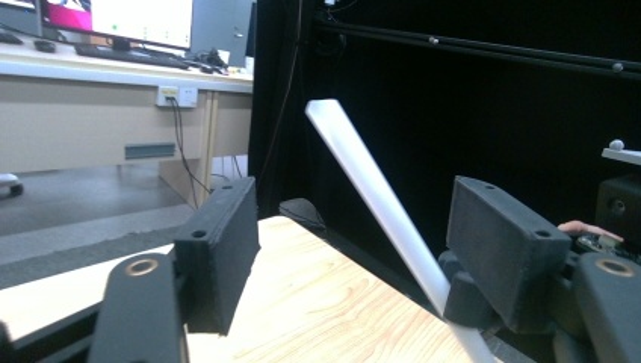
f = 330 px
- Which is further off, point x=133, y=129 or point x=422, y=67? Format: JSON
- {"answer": "point x=133, y=129"}
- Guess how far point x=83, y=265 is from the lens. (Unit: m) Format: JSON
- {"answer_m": 1.24}
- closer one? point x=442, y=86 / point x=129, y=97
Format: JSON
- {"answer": "point x=442, y=86"}
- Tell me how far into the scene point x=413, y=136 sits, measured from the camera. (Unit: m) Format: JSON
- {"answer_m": 1.22}
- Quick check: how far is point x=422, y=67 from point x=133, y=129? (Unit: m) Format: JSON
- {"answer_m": 1.17}
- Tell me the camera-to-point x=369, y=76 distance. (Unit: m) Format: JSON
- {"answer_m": 1.33}
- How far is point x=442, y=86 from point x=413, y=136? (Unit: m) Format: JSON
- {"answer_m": 0.20}
